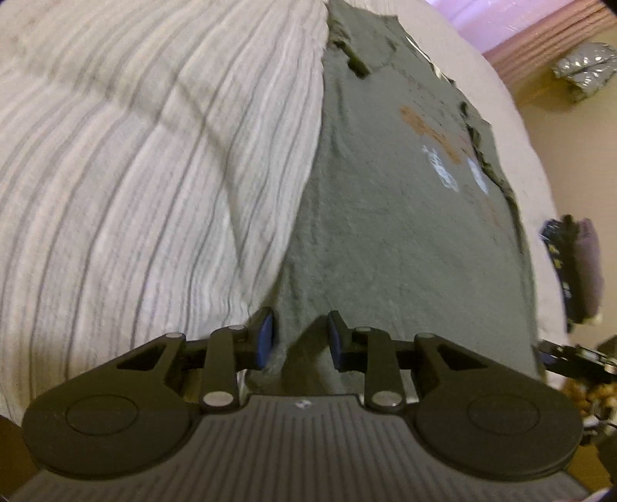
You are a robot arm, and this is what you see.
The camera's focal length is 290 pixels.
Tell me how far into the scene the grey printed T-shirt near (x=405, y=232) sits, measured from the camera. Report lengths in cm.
23.0 centimetres or so.
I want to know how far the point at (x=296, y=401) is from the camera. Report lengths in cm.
Close to 6.0 centimetres.
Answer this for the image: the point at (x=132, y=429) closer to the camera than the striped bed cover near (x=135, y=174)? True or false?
true
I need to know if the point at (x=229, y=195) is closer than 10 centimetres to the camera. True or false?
false
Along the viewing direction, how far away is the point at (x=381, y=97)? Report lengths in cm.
About 28.9 centimetres.
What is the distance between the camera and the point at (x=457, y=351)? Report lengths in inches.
That's 3.2 inches.
